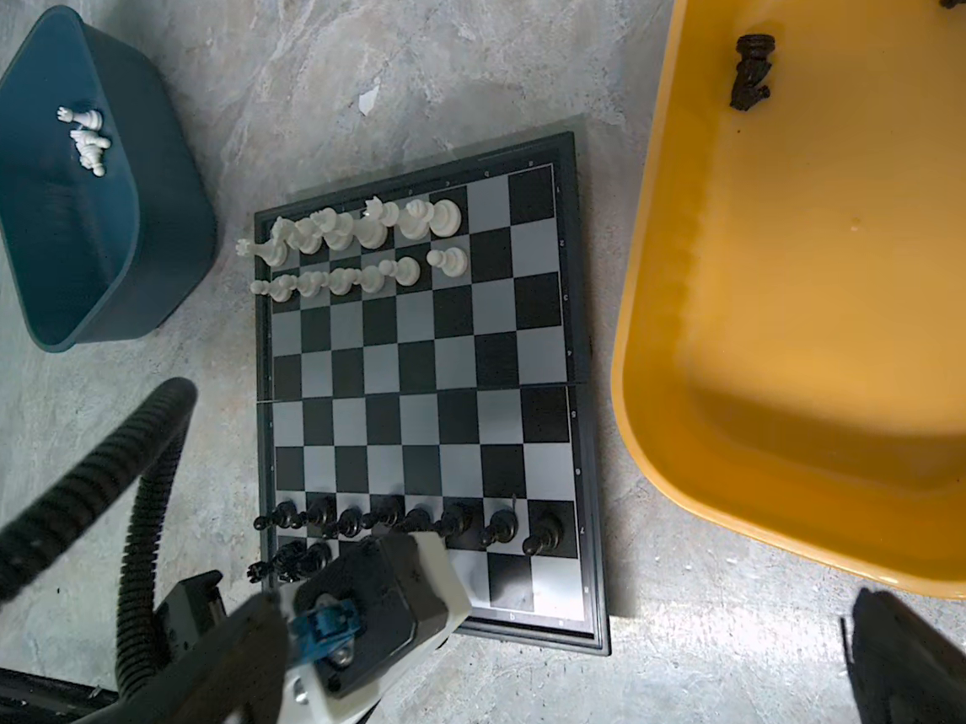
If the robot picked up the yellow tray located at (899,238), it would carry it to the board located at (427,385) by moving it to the left in the frame.
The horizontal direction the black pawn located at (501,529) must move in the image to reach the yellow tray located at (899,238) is right.
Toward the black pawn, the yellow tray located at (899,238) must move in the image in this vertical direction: down.
